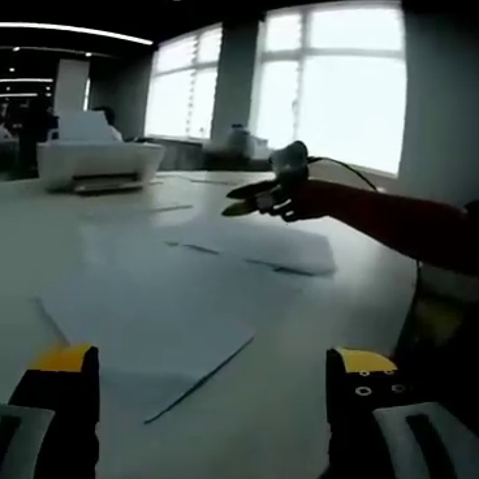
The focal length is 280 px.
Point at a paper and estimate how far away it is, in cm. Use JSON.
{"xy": [289, 249], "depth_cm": 50.0}
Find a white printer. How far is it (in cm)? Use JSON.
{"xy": [81, 159], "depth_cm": 77.1}
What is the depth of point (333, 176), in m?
2.299
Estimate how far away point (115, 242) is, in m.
0.444
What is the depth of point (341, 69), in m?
2.062
